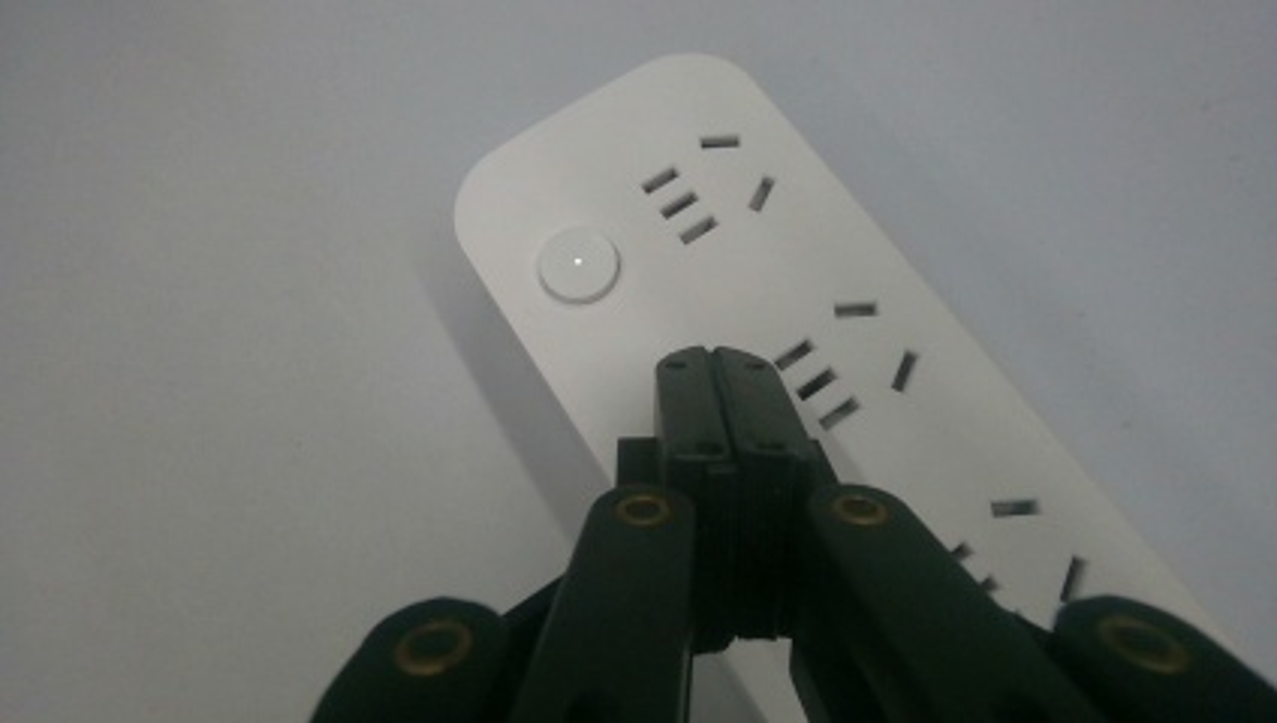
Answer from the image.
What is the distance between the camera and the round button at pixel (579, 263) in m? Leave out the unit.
0.12

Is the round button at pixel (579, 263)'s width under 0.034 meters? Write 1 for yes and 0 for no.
1

